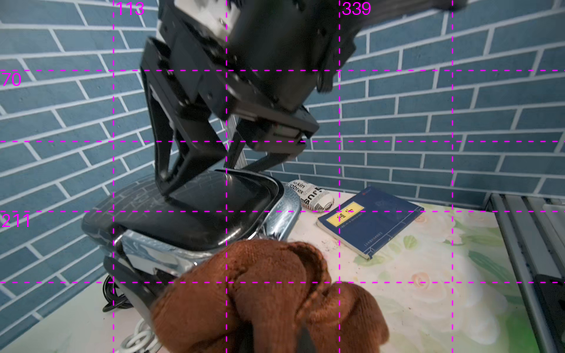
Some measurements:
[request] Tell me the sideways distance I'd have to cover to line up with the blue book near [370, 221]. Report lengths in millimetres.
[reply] right by 197
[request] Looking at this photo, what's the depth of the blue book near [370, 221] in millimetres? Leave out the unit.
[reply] 412
